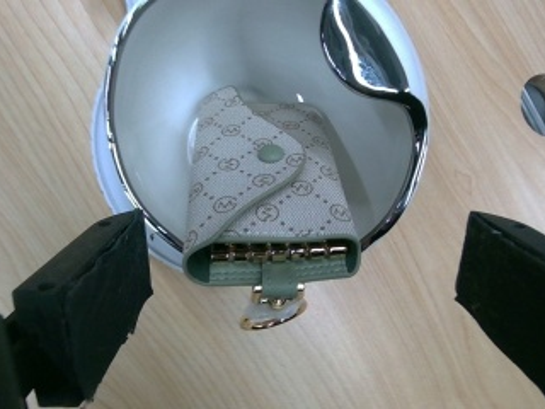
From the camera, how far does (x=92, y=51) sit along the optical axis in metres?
0.216

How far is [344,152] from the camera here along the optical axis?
6.39 inches

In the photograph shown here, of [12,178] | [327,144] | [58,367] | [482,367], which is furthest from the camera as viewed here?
[482,367]

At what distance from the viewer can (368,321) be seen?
0.244 m

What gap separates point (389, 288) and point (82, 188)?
202mm

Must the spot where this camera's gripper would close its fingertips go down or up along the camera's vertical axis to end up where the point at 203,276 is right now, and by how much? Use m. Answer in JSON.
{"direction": "down", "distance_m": 0.018}

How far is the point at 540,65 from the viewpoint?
287 mm

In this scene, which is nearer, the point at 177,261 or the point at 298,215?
the point at 298,215

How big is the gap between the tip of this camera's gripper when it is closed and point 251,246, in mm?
22

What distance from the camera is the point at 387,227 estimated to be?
0.464 ft

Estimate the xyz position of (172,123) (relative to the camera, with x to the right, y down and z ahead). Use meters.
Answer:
(-0.045, -0.037, 0.167)

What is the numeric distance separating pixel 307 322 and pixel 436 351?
3.80 inches

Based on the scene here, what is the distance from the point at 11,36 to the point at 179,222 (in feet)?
0.513

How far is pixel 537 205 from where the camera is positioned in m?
0.279

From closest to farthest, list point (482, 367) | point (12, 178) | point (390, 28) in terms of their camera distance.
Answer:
point (390, 28) → point (12, 178) → point (482, 367)

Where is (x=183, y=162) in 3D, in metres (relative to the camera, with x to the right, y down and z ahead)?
(-0.041, -0.019, 0.171)

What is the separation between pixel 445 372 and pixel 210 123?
0.230m

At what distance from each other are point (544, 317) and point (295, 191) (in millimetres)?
83

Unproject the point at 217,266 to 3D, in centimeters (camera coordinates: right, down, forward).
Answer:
(-1.9, 2.1, 12.5)

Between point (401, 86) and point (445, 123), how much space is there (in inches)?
6.48

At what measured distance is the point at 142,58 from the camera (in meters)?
0.149

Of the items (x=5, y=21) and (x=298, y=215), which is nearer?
(x=298, y=215)

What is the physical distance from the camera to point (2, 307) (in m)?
0.198

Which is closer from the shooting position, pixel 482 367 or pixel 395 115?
pixel 395 115

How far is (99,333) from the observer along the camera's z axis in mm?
70

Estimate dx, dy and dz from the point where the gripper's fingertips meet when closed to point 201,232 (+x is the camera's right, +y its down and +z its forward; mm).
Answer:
(-31, 3, 9)

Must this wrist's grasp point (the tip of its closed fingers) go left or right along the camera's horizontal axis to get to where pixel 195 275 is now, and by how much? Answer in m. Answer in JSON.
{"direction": "left", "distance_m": 0.034}
